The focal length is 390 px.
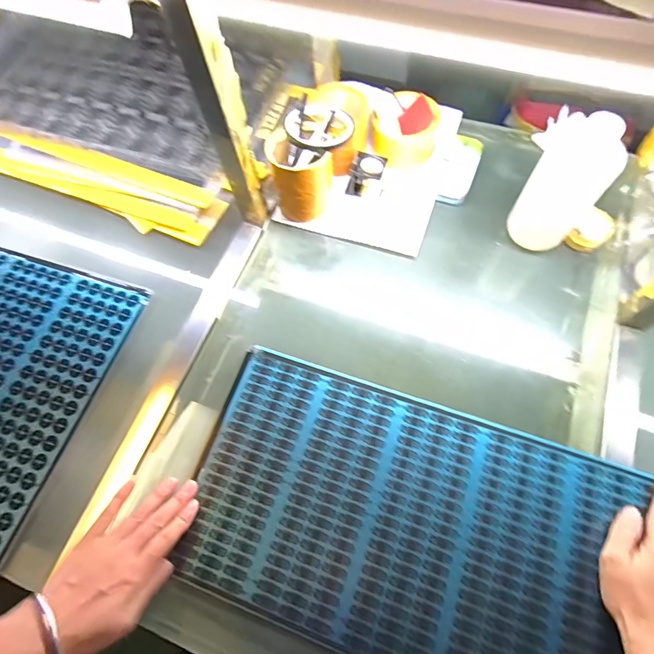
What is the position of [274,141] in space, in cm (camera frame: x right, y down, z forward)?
(-6.7, -23.4, 49.3)

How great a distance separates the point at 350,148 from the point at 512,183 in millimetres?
239

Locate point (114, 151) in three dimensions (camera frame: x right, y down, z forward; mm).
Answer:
(-343, -284, 633)

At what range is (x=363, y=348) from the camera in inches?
19.75

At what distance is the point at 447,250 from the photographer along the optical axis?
1.782 ft

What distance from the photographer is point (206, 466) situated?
1.443 ft

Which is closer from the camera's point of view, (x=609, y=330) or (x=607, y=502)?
(x=607, y=502)

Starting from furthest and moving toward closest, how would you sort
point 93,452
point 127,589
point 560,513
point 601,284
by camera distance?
point 601,284 > point 93,452 > point 560,513 > point 127,589

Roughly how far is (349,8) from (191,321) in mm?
395

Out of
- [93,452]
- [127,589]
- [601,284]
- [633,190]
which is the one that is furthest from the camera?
[633,190]

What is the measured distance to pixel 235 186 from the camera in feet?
1.628

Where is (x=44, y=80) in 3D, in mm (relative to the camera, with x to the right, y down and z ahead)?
(-512, -448, 710)

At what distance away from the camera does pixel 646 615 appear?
0.336 m

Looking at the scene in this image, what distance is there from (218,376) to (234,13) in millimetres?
375

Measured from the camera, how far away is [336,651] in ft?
1.242

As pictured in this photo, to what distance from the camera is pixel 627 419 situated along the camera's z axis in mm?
440

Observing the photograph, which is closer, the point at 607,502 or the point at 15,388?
the point at 607,502

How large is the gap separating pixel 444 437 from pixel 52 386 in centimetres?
48.5

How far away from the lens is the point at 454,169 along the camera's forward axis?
22.62 inches

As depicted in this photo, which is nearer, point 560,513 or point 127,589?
point 127,589

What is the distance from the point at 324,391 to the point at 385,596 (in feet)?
0.699

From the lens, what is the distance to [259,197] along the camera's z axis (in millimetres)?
525
